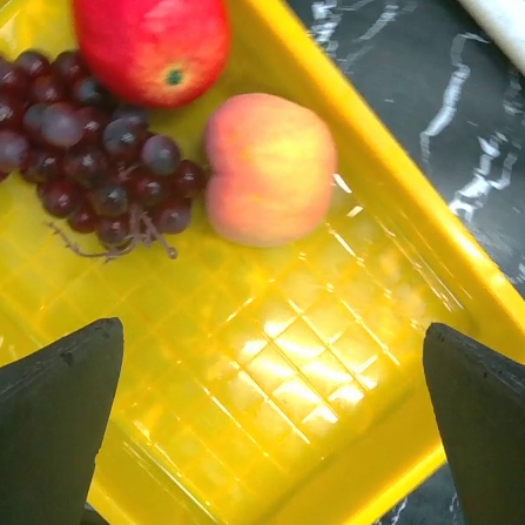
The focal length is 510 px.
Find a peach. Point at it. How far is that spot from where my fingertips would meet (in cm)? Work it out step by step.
Where the fingertips would meet: pixel (270, 333), depth: about 14.9 cm
Peach: pixel (268, 139), depth: about 24.0 cm
Forward = object depth - fingertip depth = 24.0 - 14.9 = 9.1 cm
Right of the fingertips: about -0.2 cm
Down from the fingertips: about -8.1 cm
Distance = sqrt(forward^2 + right^2 + down^2) = sqrt(9.1^2 + (-0.2)^2 + (-8.1)^2) = 12.2 cm
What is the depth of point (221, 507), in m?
0.335
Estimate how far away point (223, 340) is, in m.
0.323
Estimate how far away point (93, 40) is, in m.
0.234
